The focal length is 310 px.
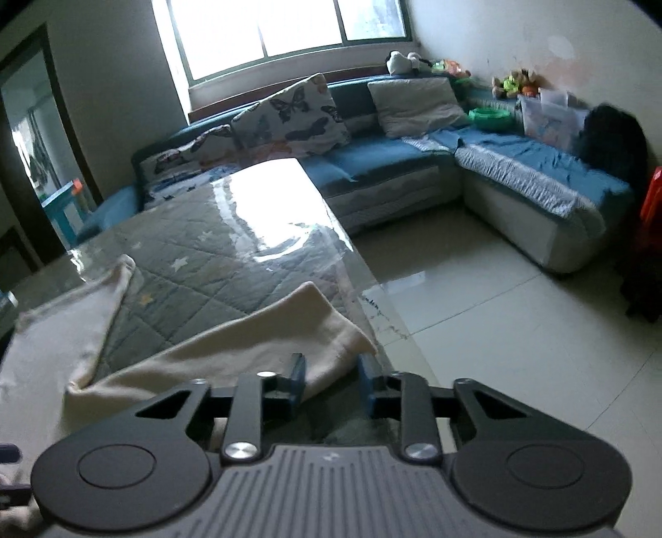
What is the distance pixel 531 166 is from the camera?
1.033m

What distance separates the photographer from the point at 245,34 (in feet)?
5.944

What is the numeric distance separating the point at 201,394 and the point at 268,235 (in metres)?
0.252

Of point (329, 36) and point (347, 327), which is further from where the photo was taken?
point (329, 36)

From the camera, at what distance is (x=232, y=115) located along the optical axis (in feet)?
5.152

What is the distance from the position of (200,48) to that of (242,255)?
2.606 metres

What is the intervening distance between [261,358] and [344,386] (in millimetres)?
59

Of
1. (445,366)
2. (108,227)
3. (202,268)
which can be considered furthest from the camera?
(108,227)

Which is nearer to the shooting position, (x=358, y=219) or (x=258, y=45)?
(x=358, y=219)

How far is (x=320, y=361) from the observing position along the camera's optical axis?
0.168m

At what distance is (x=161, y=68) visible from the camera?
1.300 metres

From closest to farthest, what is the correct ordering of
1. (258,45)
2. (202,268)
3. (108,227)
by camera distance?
(202,268)
(108,227)
(258,45)

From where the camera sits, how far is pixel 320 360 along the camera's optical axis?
0.168 meters

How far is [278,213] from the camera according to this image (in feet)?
1.166

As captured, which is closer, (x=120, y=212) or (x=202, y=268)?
(x=202, y=268)

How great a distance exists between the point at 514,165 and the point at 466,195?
383mm

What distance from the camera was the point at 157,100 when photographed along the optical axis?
141.8 cm

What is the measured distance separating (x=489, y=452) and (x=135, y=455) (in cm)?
7.1

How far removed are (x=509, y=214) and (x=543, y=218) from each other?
0.691 feet

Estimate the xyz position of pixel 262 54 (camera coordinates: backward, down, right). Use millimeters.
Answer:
(-1971, -1926, -573)

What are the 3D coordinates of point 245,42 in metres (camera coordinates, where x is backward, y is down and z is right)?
(-1.860, -2.004, -0.706)

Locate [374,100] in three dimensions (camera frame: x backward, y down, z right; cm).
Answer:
(-167.6, -117.1, 27.0)

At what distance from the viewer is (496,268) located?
3.776 ft
